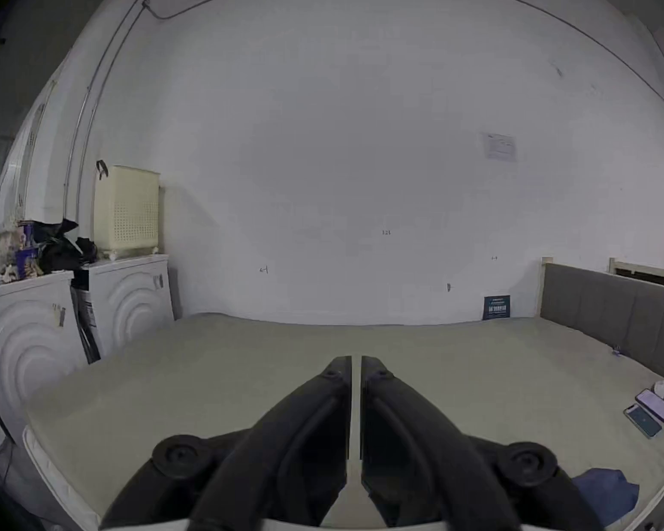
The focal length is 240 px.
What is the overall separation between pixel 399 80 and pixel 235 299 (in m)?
1.52

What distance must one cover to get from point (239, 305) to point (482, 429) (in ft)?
4.08

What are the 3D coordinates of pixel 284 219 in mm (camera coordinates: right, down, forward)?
(-244, -232, 1215)

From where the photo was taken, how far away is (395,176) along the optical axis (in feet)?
3.68

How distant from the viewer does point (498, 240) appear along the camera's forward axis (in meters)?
1.08

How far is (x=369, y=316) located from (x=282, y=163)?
0.91 metres

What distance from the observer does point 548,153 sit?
37.55 inches

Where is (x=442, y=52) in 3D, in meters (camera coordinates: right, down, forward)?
(0.627, -1.291, 0.978)

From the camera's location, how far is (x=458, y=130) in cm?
104.3

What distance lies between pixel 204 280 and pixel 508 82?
2.22 metres

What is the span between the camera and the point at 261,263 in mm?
1256

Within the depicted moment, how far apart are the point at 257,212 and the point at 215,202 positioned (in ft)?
0.91

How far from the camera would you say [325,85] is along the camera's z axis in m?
1.10

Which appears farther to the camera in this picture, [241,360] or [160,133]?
[160,133]

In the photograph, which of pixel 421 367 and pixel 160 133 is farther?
pixel 160 133

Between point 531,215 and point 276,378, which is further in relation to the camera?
point 531,215

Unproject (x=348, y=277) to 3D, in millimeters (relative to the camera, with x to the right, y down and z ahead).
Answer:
(83, 60, 1203)

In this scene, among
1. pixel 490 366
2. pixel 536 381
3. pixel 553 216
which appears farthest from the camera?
pixel 553 216

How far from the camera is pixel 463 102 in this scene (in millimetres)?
1013

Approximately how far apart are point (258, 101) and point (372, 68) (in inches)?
26.50

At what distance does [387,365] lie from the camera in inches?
30.10

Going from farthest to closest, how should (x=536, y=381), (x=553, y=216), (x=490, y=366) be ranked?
(x=553, y=216)
(x=490, y=366)
(x=536, y=381)

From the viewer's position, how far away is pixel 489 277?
3.641ft
